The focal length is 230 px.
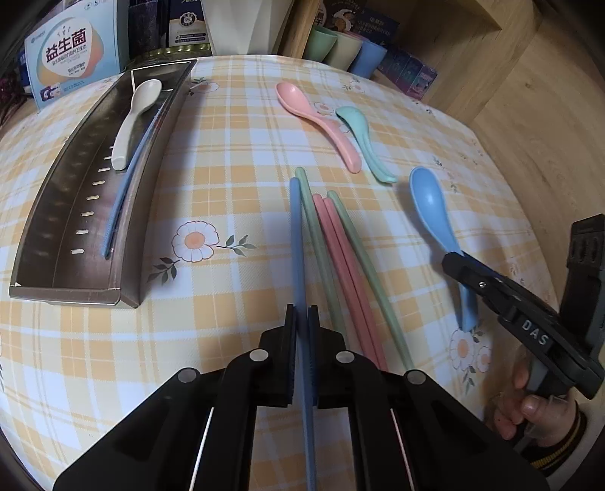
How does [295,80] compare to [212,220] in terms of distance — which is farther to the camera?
[295,80]

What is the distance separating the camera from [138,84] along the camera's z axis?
0.607 ft

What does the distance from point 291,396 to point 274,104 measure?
28.3 centimetres

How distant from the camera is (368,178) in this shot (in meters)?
0.21

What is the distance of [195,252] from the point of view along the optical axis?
0.14 m

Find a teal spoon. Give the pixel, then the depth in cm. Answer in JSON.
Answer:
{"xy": [362, 139], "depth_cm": 23.2}

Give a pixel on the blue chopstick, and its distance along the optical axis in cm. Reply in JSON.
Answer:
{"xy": [297, 241], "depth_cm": 15.7}

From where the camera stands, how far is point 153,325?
0.359ft

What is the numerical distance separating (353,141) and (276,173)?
0.373ft

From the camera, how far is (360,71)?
0.41 metres

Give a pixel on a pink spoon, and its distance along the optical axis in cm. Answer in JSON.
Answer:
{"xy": [313, 117], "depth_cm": 21.5}

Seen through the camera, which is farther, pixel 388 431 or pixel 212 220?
pixel 212 220

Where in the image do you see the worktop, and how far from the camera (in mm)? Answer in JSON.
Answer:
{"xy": [235, 159], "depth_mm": 179}

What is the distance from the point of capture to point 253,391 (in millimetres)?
64

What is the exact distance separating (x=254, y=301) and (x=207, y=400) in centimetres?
7.4

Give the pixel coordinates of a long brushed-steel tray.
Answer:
(34,241)

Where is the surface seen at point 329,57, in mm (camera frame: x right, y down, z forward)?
(59, -403, 358)

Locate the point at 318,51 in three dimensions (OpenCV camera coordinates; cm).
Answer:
(3.3, -37.7, 31.9)

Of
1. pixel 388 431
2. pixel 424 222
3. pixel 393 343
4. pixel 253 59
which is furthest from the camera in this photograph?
pixel 253 59

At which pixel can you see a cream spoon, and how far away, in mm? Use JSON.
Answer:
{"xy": [123, 143], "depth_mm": 136}

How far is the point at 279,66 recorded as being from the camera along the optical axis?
0.29 metres

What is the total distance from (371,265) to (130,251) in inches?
6.15

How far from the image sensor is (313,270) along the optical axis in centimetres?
15.2
